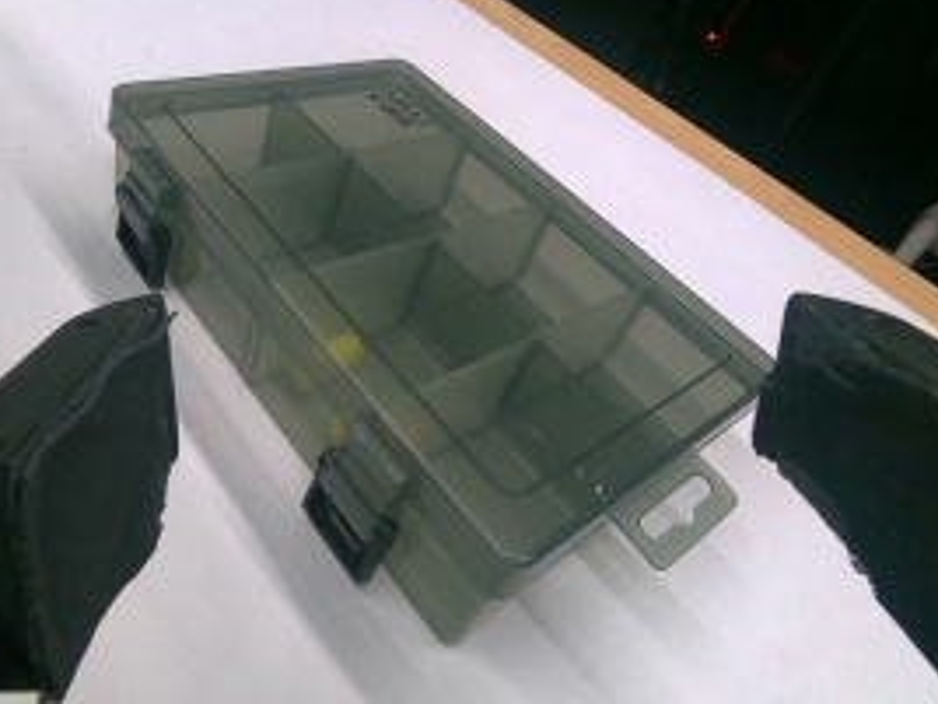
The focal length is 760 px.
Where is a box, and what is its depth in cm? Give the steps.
Location: (495, 380)
Edges: (112, 100), (673, 559)
Apparent size = sqrt((673 - 112)^2 + (559 - 100)^2) = 725 px
True size ≈ 21.5 cm
Depth = focal length * true size / apparent size = 760 * 21.5 / 725 = 22.5 cm
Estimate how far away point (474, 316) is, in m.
0.242
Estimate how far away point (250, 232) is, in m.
0.216
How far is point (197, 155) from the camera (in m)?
0.236
